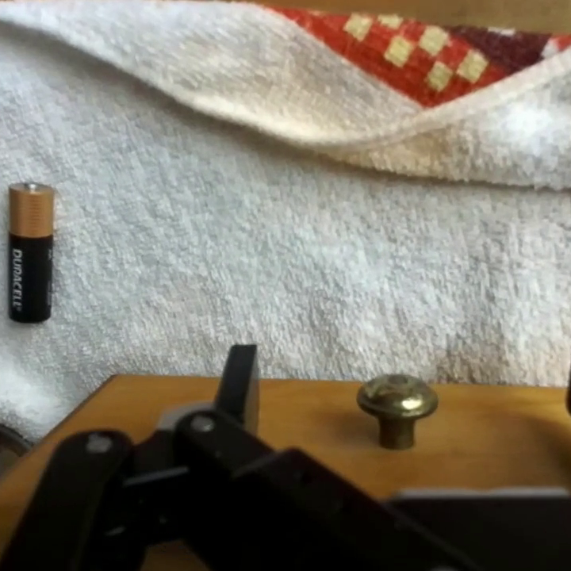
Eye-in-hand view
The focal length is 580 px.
Looking at this picture, how long is the copper-topped black battery seen at [29, 269], in inches? Answer in JSON.
Answer:
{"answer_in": 2.0}
Can you measure the copper-topped black battery seen at [29, 269] to the white towel seen at [306, 262], in inches? Answer in JSON.
Answer:
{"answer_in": 3.8}
